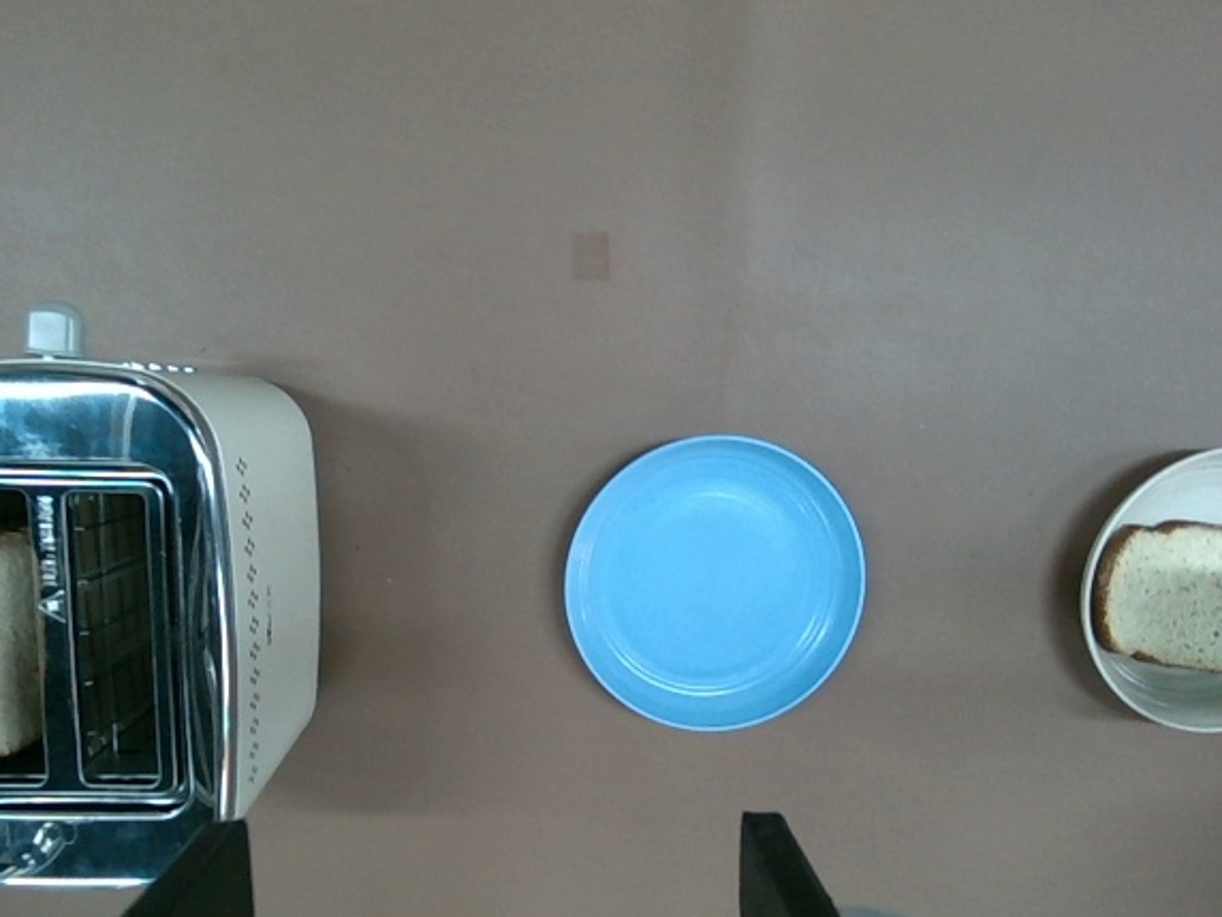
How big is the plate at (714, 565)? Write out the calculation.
True span ≈ 19.9 cm
Edge pixels: (565, 583), (864, 583)
Apparent span = 864 - 565 = 299 px
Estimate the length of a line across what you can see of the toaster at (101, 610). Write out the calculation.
True span ≈ 24.9 cm
Edge pixels: (91, 360), (113, 883)
Apparent span = sqrt((113 - 91)^2 + (883 - 360)^2) = 523 px
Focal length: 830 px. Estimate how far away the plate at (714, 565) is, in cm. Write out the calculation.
Depth = focal length * true span / apparent span = 830 * 19.9 / 299 = 55.2 cm
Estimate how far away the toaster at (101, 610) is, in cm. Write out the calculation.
Depth = focal length * true span / apparent span = 830 * 24.9 / 523 = 39.5 cm
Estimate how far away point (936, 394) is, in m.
0.551
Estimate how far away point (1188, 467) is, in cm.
54.8
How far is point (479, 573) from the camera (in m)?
0.559
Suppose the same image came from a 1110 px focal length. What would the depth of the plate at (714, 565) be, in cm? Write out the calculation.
Depth = focal length * true span / apparent span = 1110 * 19.9 / 299 = 73.9 cm
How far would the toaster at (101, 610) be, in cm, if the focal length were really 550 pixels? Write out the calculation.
Depth = focal length * true span / apparent span = 550 * 24.9 / 523 = 26.2 cm
